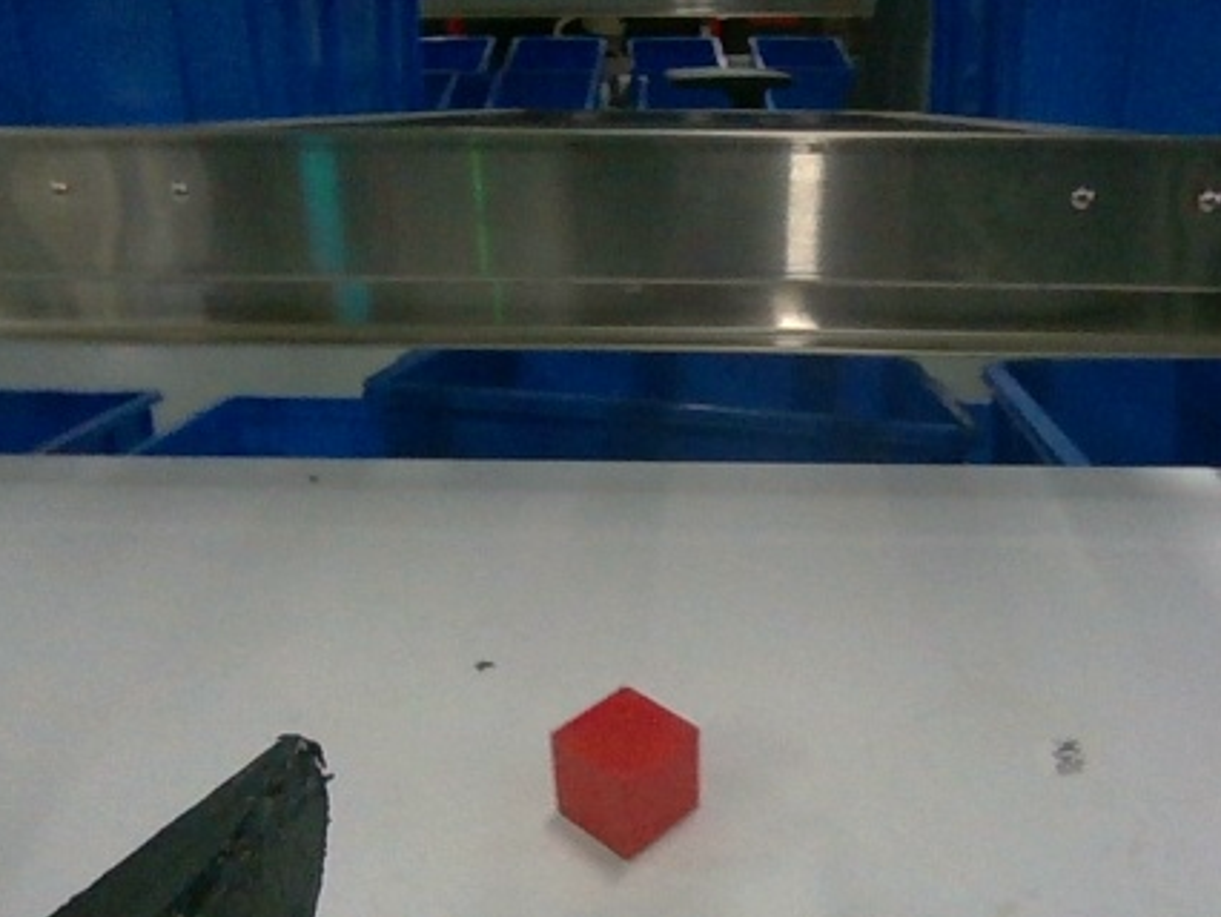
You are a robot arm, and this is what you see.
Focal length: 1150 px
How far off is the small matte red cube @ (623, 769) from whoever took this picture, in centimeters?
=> I'd estimate 35.8 centimeters.
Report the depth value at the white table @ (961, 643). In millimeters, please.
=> Close to 474 millimeters.
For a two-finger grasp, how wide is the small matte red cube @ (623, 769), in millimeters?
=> I'd say 50 millimeters.
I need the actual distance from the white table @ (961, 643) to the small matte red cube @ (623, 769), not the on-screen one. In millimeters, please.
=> Around 178 millimeters, point to point.
